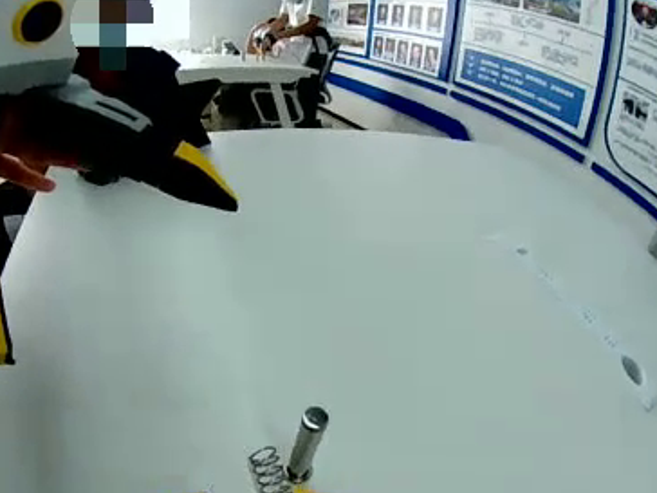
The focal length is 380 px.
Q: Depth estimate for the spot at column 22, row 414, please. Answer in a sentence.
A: Looking through the camera, the spot at column 22, row 414 is about 16.3 centimeters away.
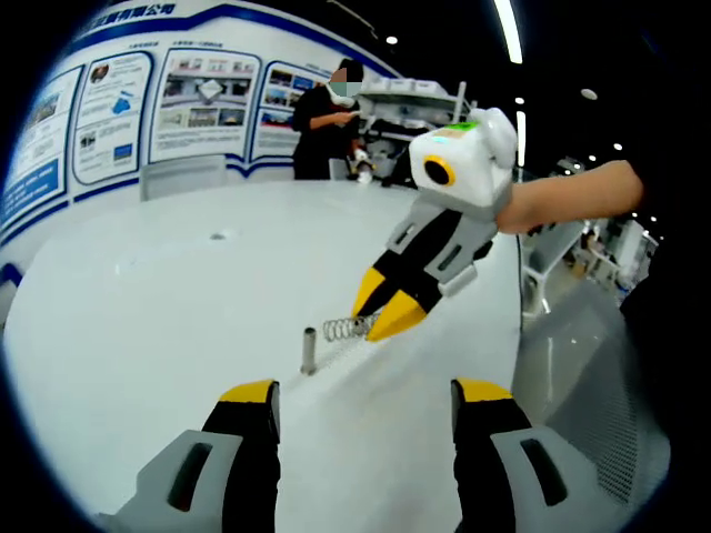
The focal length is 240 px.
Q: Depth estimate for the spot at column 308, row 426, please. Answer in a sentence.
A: Looking through the camera, the spot at column 308, row 426 is about 17.3 centimeters away.
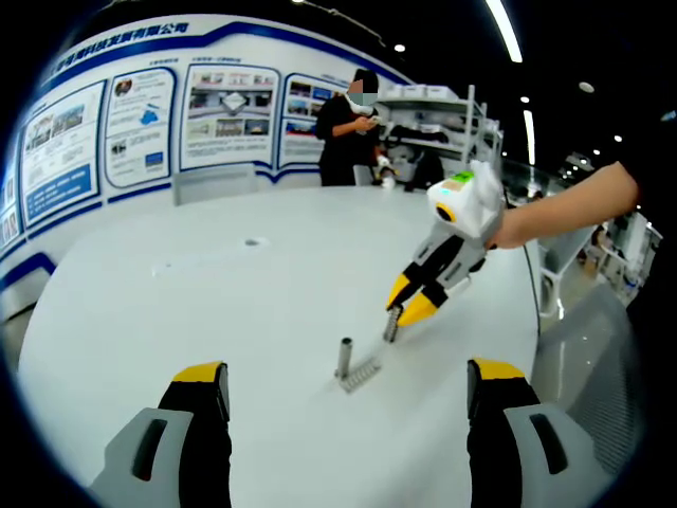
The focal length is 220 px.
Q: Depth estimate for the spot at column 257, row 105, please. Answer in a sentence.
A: Looking through the camera, the spot at column 257, row 105 is about 167.2 centimeters away.
